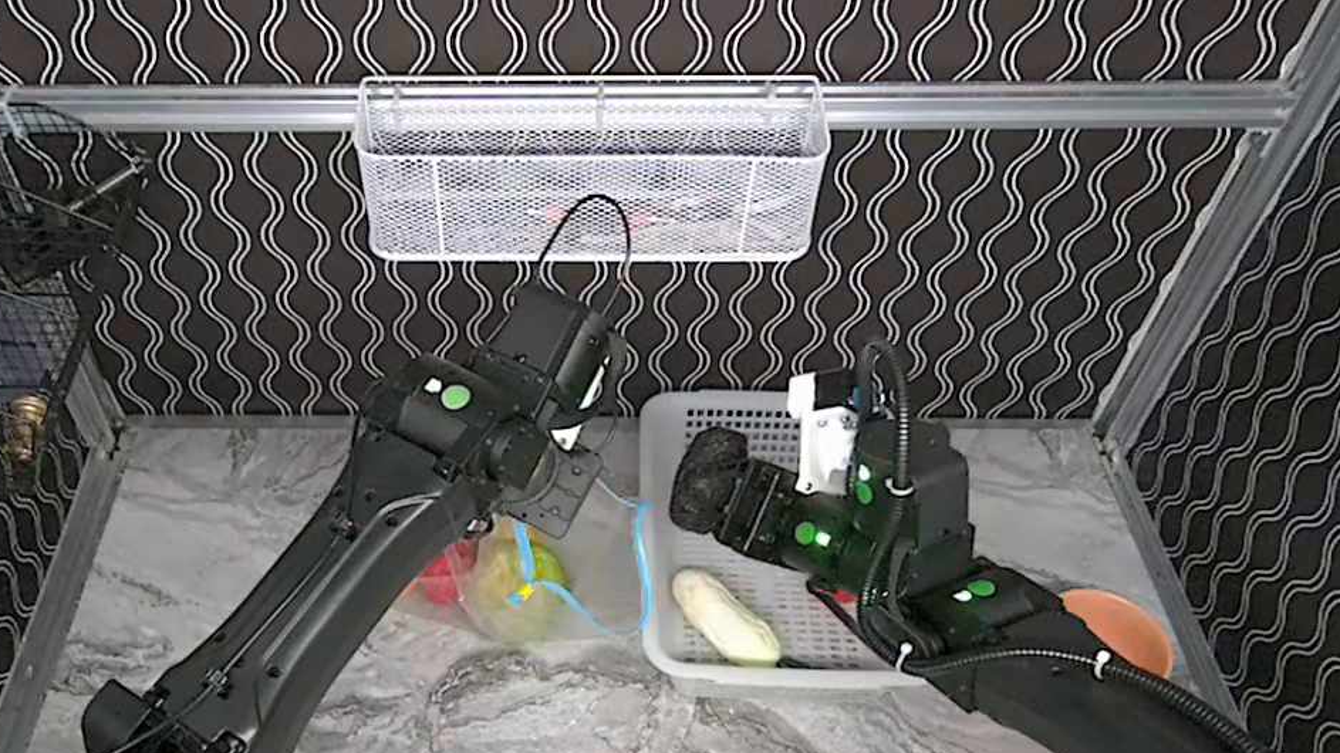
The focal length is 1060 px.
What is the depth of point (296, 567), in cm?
51.9
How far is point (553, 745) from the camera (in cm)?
97.9
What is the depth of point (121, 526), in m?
1.145
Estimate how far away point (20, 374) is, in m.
0.857
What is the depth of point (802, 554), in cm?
72.5
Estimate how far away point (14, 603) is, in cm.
108.8
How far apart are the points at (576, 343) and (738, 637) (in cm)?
45.7
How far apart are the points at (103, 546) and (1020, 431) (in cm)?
103.4
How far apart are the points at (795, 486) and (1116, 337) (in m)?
0.653
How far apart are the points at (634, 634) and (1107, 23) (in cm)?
66.8
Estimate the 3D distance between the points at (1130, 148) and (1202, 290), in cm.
18.5
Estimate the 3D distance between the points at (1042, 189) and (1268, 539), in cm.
39.5
